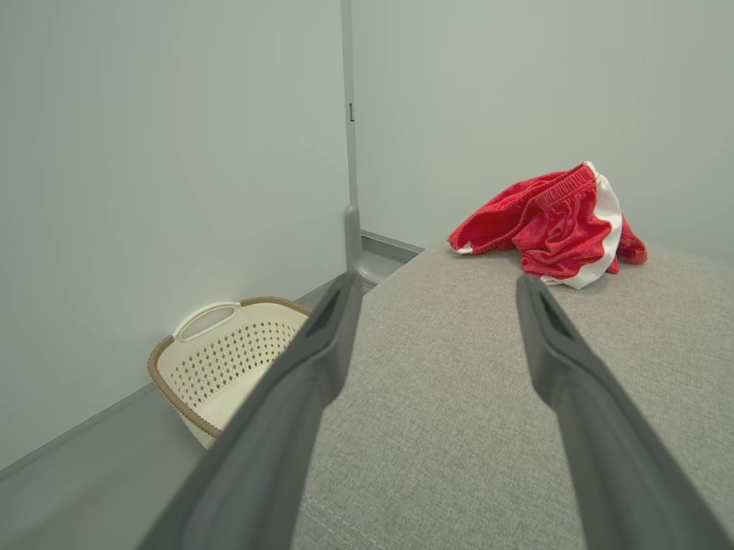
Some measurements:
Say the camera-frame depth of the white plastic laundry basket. 0.680 metres
